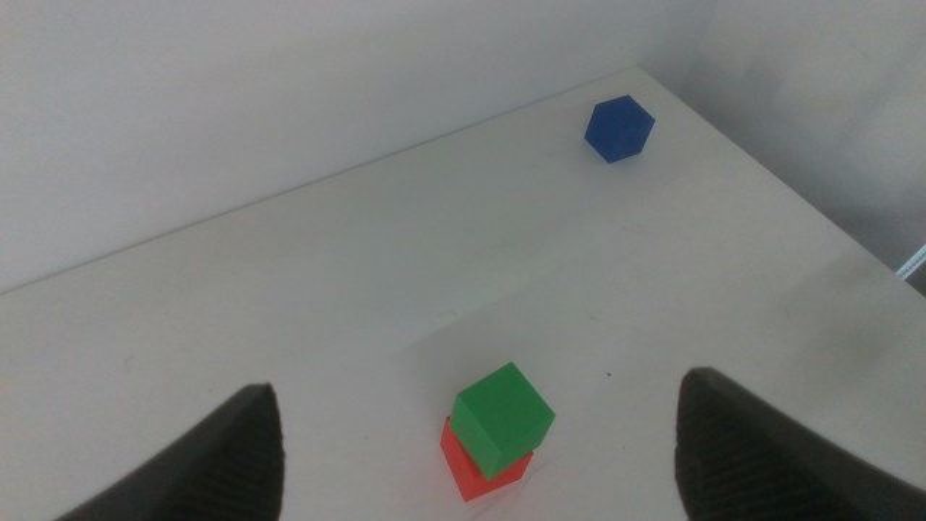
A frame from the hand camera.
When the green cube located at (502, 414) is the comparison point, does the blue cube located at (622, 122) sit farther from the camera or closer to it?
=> Farther
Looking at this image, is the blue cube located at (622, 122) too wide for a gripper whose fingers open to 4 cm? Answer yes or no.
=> Yes
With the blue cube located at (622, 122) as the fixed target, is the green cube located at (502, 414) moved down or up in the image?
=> Up
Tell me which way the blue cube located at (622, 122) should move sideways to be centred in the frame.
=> Left
